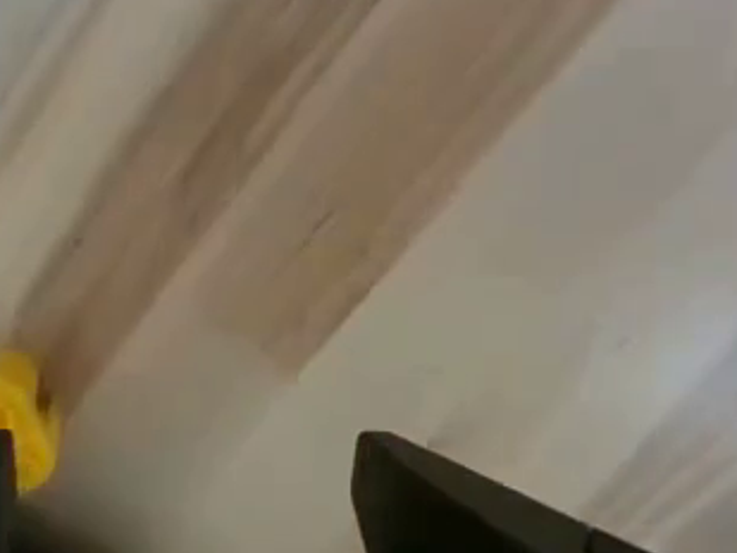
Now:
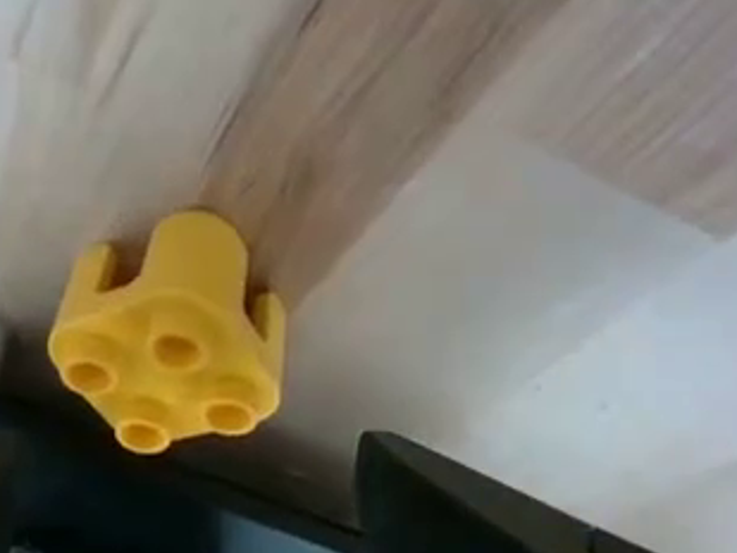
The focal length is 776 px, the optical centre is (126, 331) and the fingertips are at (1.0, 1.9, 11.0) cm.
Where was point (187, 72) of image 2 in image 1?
[9, 262]
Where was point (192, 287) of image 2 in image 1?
[6, 378]
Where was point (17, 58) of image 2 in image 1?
out of view
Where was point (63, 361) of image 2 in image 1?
out of view
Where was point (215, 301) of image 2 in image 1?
[20, 389]
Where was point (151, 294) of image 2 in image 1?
out of view
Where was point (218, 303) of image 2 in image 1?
[22, 391]
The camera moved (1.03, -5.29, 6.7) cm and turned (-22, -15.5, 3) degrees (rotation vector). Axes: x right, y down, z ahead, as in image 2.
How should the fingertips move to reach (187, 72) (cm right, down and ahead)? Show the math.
Same point in image 1: (9, 262)
Lens distortion: small
Without the rotation = (9, 262) rotated by (22, 15.5, -3) degrees = (209, -65)
Disparity in y = -65 - 72 = -137 px
Pixels from centre = -65 - 331 = -396 px
Depth = (focal length × move down - pixels from centre × move ahead) / disparity = (776 × (-5.29) - (-396) × 6.7) / (-137) = (-4105.04 - (-2653.2)) / (-137) = -1451.84 / (-137) = 10.6 cm
Right of the camera = (x - centre x) × depth / focal length = (187 - 126) × 10.6 / 776 = 0.8 cm
Down from the camera = (y - centre y) × depth / focal length = (72 - 331) × 10.6 / 776 = -3.5 cm
From the fingertips = (right, down, depth) - fingertips = (0.8, -3.5, 10.6) - (1.0, 1.9, 11.0) = (-0.2, -5.4, -0.4) cm
Would the fingertips close on that exact spot? no
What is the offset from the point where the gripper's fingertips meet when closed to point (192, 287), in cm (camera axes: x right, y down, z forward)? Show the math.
Same point in image 1: (6, 378)
Lens distortion: small
Without the rotation = (6, 378) rotated by (22, 15.5, -3) degrees = (214, 70)
Disparity in y = 70 - 287 = -217 px
Pixels from centre = 70 - 331 = -261 px
Depth = (focal length × move down - pixels from centre × move ahead) / disparity = (776 × (-5.29) - (-261) × 6.7) / (-217) = (-4105.04 - (-1748.7)) / (-217) = -2356.34 / (-217) = 10.9 cm
Right of the camera = (x - centre x) × depth / focal length = (192 - 126) × 10.9 / 776 = 0.9 cm
Down from the camera = (y - centre y) × depth / focal length = (287 - 331) × 10.9 / 776 = -0.6 cm
From the fingertips = (right, down, depth) - fingertips = (0.9, -0.6, 10.9) - (1.0, 1.9, 11.0) = (-0.1, -2.5, -0.1) cm
Would the fingertips close on that exact spot? no
